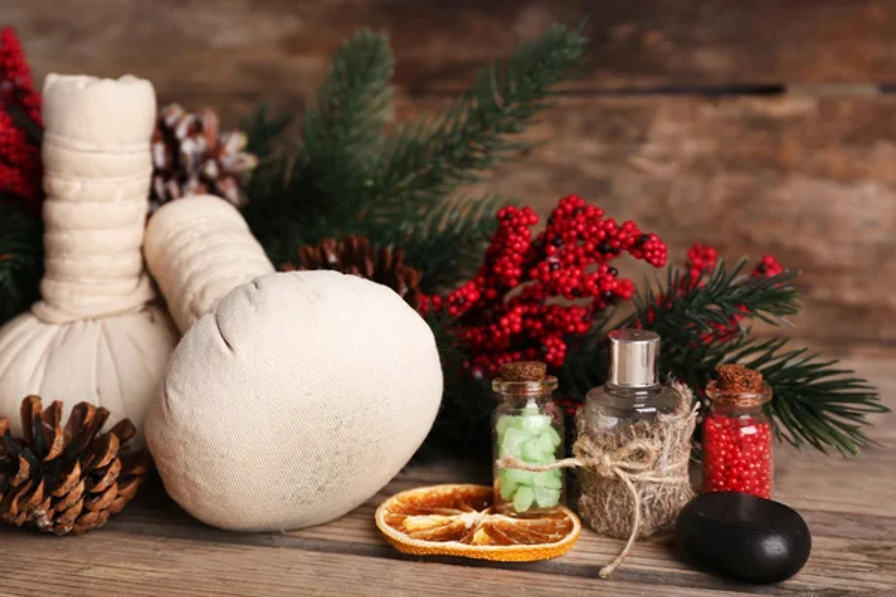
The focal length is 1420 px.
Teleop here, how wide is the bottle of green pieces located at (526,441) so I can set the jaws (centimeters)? The bottle of green pieces located at (526,441): about 2.3 cm.
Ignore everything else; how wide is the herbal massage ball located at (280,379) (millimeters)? Just about 93 mm.
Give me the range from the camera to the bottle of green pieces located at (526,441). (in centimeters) 47.6 cm from the camera.
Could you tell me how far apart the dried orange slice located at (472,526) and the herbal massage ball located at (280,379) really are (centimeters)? It comes to 8.3 cm.
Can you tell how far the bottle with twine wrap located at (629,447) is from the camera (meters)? Looks like 0.461 m.
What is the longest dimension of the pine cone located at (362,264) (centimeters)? Probably 4.5 cm.
